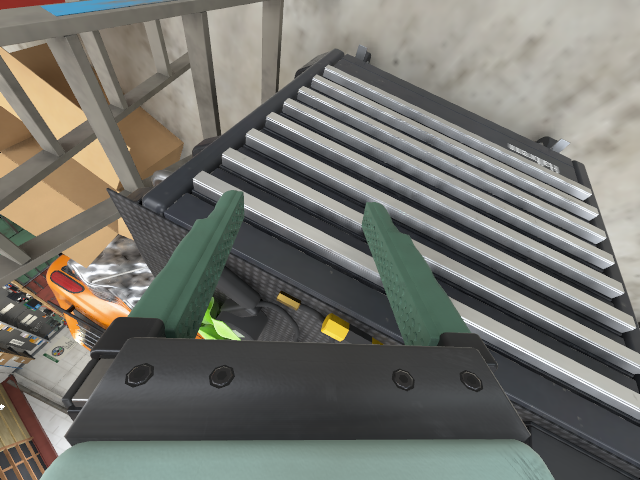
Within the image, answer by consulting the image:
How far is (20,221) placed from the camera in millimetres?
1728

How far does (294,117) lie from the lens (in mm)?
587

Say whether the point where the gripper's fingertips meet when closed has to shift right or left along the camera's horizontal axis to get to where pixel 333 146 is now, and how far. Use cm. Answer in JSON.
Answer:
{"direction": "right", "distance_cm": 3.5}

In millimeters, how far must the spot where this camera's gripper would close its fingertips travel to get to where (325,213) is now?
280

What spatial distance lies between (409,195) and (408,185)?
0.02 m

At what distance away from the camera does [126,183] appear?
68.5 cm

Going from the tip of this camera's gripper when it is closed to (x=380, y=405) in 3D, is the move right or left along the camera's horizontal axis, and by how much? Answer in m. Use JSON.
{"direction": "right", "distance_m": 0.021}

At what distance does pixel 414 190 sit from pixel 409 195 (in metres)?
0.01

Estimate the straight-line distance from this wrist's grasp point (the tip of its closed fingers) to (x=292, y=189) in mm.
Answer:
283

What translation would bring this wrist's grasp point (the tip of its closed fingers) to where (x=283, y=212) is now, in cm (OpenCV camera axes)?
(-4.5, -2.2, 24.2)

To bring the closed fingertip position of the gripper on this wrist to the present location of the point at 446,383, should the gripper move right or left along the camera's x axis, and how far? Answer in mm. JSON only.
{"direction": "right", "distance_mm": 36}

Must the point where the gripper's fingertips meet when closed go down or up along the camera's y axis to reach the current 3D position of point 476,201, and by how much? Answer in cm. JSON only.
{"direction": "up", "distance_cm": 5.9}

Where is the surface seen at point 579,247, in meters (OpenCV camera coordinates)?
(0.511, 0.015, 0.540)

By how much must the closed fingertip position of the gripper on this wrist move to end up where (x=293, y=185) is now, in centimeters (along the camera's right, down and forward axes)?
(-3.4, -7.0, 27.8)

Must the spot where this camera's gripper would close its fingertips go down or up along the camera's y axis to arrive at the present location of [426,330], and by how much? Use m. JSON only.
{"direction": "down", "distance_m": 0.047}

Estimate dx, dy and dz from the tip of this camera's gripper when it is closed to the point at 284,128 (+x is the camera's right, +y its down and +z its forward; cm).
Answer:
(-6.0, -19.7, 36.5)

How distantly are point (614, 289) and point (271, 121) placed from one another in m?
0.70

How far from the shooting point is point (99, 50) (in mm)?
759

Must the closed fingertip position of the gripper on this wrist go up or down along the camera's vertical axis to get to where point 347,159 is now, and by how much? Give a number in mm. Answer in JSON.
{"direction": "up", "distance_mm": 135}

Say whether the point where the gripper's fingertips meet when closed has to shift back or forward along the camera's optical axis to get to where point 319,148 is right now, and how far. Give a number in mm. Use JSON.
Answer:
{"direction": "forward", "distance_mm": 365}
